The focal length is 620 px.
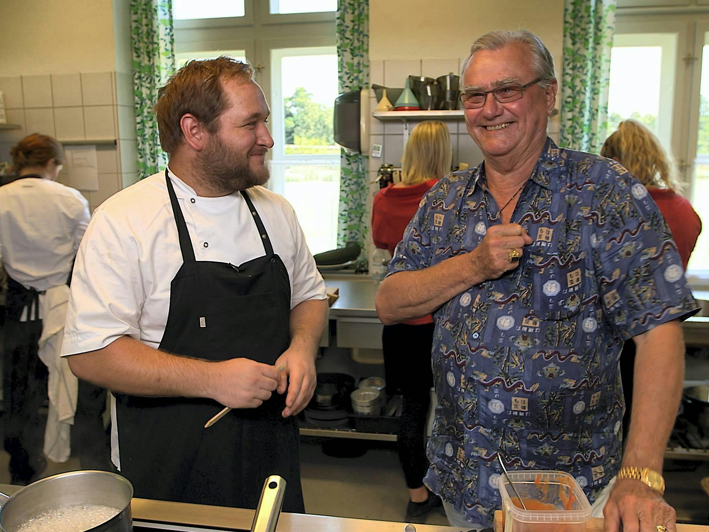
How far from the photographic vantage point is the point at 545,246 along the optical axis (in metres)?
1.28

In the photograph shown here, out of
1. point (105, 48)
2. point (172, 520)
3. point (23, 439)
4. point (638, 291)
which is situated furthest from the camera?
point (105, 48)

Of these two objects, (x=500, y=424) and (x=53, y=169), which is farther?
(x=53, y=169)

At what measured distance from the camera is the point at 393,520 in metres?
2.86

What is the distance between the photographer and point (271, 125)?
163 inches

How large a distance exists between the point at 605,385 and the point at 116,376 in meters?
1.02

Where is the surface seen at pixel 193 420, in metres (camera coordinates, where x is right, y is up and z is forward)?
(-0.36, -0.35, 1.38)

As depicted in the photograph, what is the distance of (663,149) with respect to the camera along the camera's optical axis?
2.60 m

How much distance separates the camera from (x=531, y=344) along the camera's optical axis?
1.25 metres

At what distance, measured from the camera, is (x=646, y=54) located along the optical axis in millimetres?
3587

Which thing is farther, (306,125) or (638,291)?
(306,125)

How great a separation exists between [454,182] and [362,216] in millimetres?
2444

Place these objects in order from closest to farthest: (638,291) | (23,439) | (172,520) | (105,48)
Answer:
(172,520) → (638,291) → (23,439) → (105,48)

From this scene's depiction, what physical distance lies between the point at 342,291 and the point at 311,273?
169cm

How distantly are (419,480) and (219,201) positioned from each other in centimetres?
194

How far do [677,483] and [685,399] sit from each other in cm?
47

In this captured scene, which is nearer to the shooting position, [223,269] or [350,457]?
[223,269]

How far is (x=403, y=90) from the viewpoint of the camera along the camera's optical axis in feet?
10.9

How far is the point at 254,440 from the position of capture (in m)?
1.44

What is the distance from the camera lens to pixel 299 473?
154cm

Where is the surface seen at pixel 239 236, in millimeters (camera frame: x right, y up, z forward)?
(-273, 69, 1458)

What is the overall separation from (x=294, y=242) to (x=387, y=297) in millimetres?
313

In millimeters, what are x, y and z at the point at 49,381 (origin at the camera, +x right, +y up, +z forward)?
(-1526, -578, 3061)
